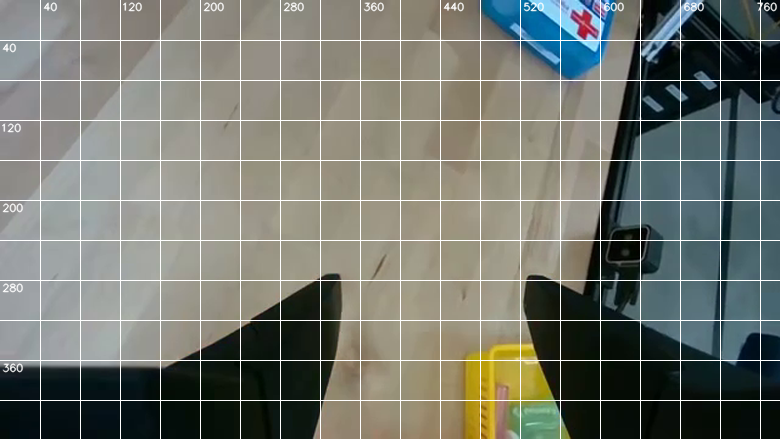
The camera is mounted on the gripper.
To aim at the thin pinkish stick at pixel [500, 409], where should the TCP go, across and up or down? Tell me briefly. Just 9.1 centimeters to the right and 23.8 centimeters down.
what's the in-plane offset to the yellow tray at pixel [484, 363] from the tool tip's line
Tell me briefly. 7.1 centimeters to the right and 18.5 centimeters down, then it's aligned.
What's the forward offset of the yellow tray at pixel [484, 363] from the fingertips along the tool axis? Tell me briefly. Roughly 19.4 centimeters.
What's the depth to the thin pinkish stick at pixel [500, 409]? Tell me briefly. I'd say 37.4 centimeters.
